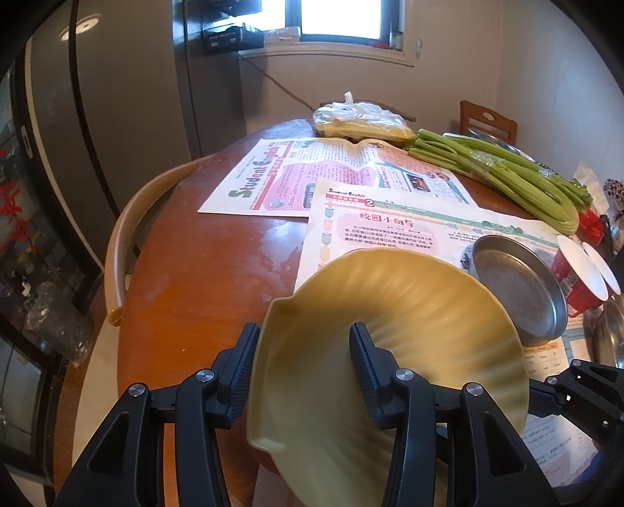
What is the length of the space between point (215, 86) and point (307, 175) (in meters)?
0.793

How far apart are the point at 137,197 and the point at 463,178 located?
0.600m

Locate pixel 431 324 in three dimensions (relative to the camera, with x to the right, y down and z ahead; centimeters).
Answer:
(7.4, 3.4, 12.7)

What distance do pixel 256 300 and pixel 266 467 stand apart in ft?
0.393

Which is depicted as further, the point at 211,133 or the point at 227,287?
the point at 211,133

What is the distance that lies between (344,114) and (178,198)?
1.094 ft

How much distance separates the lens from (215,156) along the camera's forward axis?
0.383 meters

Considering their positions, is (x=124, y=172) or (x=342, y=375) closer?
(x=342, y=375)

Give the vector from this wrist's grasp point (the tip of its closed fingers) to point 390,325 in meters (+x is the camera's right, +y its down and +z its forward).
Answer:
(0.049, 0.000, 0.002)

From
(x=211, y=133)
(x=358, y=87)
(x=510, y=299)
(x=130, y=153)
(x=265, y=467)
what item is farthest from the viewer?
(x=358, y=87)

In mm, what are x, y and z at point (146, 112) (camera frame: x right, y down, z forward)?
(-511, -490, 515)

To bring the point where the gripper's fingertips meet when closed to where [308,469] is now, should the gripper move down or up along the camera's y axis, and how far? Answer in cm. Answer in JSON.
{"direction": "down", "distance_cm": 5.0}

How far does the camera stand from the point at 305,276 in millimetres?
193

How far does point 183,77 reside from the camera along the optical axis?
0.486 m

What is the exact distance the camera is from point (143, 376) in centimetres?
13.1

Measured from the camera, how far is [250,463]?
0.330 feet

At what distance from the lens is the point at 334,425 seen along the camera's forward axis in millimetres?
97

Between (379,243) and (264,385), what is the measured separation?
0.171m

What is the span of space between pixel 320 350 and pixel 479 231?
10.23 inches

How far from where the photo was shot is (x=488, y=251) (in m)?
0.213

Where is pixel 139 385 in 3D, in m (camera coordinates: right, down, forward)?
(-0.060, 0.042, 0.062)

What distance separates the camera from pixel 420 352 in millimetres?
122

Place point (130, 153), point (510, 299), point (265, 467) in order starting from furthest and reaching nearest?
point (130, 153) → point (510, 299) → point (265, 467)

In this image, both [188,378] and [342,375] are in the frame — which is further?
[342,375]

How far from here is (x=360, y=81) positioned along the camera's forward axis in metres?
0.967

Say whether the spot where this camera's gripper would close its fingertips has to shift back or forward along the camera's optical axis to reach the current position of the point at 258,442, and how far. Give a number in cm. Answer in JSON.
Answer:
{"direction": "back", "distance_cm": 5.4}

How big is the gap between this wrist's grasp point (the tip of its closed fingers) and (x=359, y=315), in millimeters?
31
